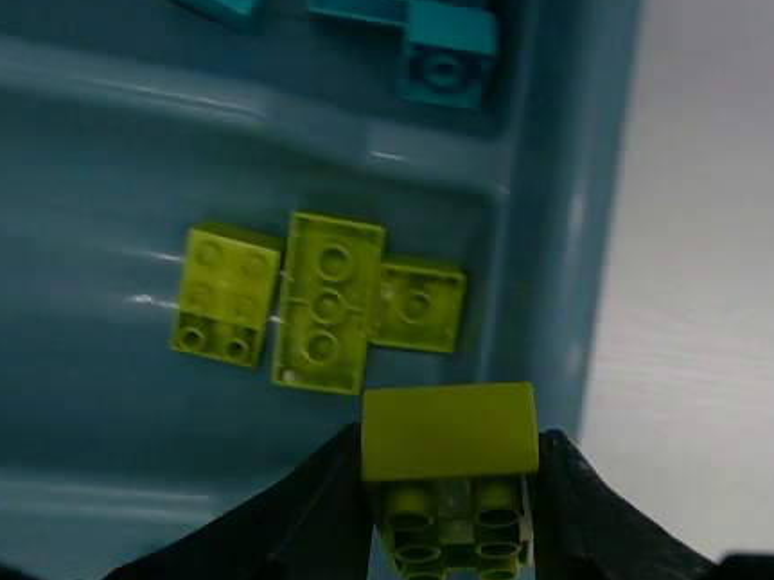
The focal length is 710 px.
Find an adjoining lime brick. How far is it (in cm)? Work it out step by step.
Location: (415, 311)
Edge pixels: (409, 349), (424, 261)
Size in pixels = sqrt((424 - 409)^2 + (349 - 261)^2) = 89 px
True size: about 3.4 cm
Distance = focal length * true size / size in pixels = 710 * 3.4 / 89 = 27.1 cm
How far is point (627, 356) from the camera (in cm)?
31.7
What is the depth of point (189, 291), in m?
0.249
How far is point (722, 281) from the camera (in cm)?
32.2
